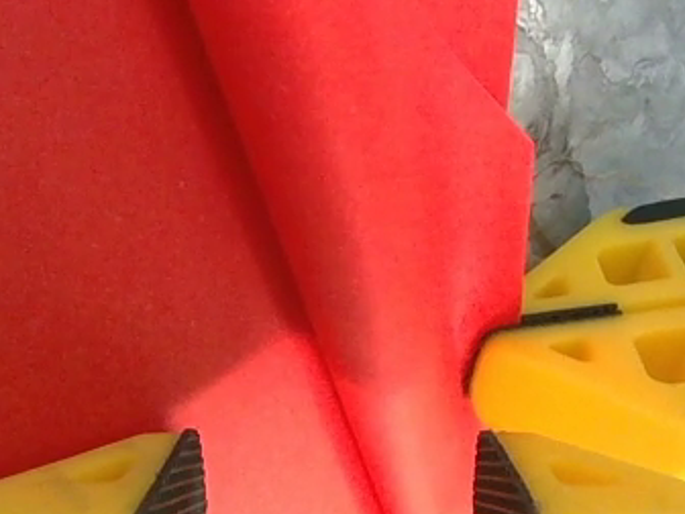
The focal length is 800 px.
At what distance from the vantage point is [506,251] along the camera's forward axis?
127 mm

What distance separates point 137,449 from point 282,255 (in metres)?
0.03

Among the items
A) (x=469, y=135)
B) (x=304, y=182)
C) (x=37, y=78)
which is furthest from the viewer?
(x=469, y=135)

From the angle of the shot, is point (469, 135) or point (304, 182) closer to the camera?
point (304, 182)

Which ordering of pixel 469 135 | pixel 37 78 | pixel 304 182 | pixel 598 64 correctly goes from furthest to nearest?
pixel 598 64, pixel 469 135, pixel 304 182, pixel 37 78

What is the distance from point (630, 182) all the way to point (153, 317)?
4.61 inches

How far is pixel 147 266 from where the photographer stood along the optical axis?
89mm

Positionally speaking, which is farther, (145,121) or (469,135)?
(469,135)

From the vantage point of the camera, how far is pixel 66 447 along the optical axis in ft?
0.29

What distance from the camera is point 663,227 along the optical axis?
0.14m

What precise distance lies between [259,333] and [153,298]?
0.059 feet

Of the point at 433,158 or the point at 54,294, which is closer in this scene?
the point at 54,294

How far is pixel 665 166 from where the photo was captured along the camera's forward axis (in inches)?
7.17

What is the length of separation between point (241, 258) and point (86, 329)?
0.02 m

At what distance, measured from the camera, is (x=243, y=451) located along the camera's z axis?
0.358 feet

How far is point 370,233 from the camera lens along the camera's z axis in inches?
4.06

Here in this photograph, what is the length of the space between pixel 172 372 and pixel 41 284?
0.02 meters

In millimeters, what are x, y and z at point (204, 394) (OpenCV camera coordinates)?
(-17, 17, 101)

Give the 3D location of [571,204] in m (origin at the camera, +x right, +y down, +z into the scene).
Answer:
(0.044, -0.010, 0.155)

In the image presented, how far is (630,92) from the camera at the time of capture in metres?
0.16

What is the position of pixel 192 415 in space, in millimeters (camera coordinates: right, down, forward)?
(-19, 19, 101)

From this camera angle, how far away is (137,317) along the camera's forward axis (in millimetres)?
90
